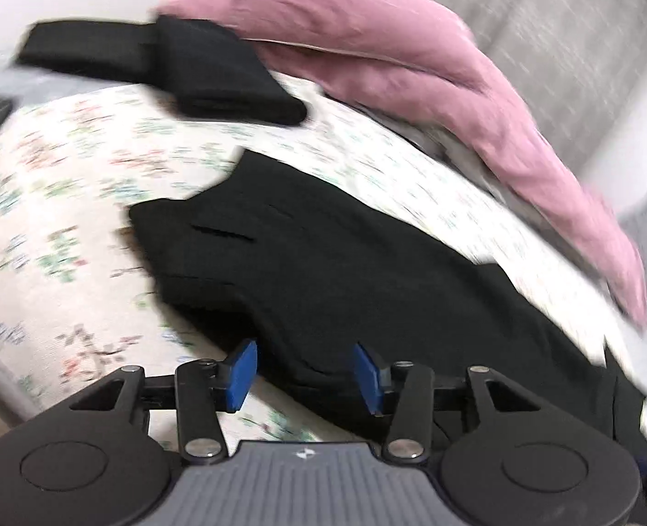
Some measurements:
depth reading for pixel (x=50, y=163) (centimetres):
20.1
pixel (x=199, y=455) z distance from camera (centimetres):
5.4
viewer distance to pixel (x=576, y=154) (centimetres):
174.4
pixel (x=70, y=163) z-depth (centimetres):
21.3
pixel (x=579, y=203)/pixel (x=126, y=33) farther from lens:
pixel (x=579, y=203)
